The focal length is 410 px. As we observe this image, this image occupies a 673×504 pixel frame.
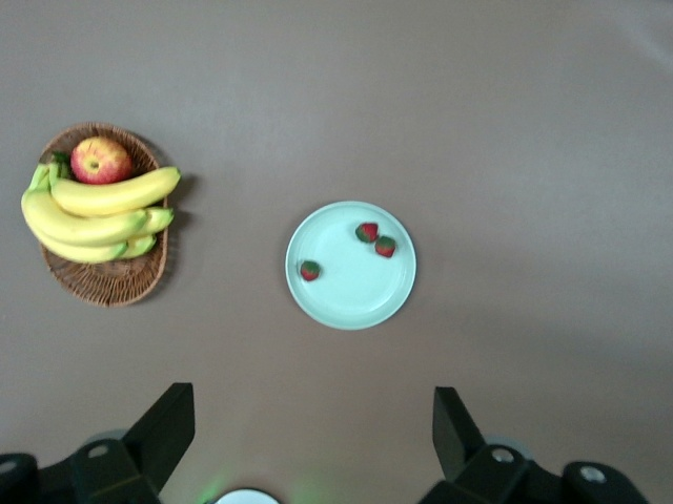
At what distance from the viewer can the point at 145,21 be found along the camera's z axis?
0.594 meters

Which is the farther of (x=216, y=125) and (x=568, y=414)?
(x=568, y=414)

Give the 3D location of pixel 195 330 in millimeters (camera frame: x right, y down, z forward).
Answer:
(-242, 123, 679)

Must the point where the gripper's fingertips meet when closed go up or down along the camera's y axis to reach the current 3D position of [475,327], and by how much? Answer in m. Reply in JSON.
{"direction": "down", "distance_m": 0.052}

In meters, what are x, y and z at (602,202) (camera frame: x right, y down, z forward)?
(0.400, -0.083, 0.617)

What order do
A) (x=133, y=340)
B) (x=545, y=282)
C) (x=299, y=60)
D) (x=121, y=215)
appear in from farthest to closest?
(x=133, y=340)
(x=545, y=282)
(x=299, y=60)
(x=121, y=215)

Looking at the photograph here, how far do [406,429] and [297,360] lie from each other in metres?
0.224

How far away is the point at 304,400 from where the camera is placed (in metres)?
0.694

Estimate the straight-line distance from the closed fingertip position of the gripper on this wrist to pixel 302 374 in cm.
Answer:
54.1

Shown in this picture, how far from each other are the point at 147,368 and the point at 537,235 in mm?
678

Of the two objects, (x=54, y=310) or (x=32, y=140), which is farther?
(x=54, y=310)

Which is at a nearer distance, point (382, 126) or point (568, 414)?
point (382, 126)

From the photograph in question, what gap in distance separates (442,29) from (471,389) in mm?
562

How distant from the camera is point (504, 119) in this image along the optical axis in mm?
601

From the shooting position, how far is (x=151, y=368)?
695 millimetres

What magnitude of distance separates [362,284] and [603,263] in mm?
379

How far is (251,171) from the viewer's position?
629 millimetres

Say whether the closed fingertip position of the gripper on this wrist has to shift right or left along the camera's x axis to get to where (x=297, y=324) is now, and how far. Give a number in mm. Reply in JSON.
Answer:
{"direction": "left", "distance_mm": 60}

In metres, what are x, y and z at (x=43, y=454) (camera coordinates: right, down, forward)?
(-0.536, 0.358, 0.732)

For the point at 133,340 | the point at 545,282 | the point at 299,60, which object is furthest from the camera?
the point at 133,340

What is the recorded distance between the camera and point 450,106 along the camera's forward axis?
1.971ft

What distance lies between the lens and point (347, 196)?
2.068 ft

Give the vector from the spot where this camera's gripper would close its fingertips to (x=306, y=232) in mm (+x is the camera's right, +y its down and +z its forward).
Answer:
(-41, -99, 465)

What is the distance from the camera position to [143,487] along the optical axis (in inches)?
3.29

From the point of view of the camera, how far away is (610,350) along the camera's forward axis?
0.659m

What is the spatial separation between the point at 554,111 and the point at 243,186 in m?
0.480

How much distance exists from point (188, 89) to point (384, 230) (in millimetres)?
364
